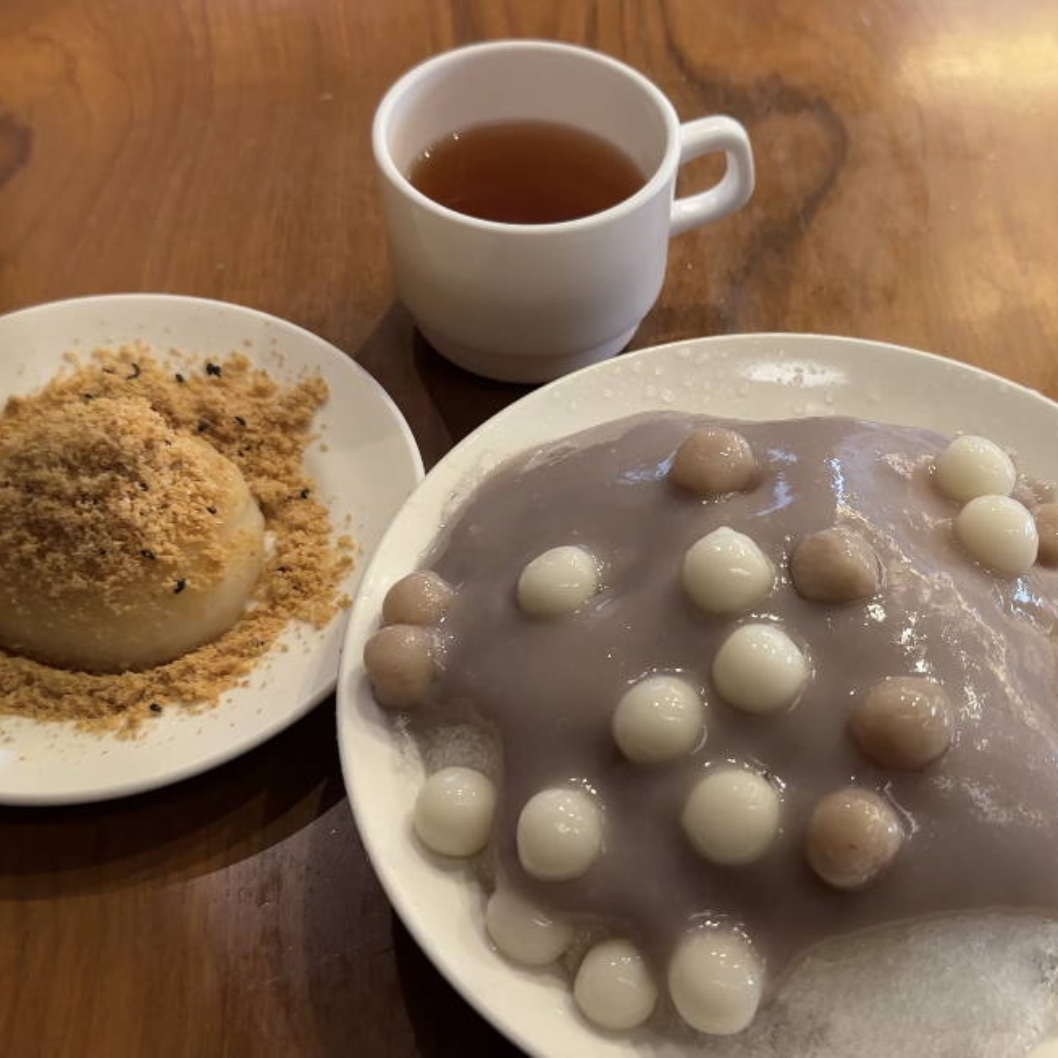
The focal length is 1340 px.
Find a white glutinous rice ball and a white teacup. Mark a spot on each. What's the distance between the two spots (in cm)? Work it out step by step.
White glutinous rice ball: pixel (716, 981), depth ≈ 26.4 cm
White teacup: pixel (541, 264), depth ≈ 37.3 cm
Offset across the image ≈ 16.6 cm
Depth offset = 37.3 - 26.4 = 10.9 cm
Straight-line distance = sqrt(offset across the image^2 + depth offset^2) = sqrt(16.6^2 + 10.9^2) = 19.9 cm
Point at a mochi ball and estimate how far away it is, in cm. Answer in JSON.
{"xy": [903, 722], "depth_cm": 26.2}
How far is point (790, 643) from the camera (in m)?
0.275
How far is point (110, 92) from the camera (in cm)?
51.8
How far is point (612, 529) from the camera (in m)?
0.309
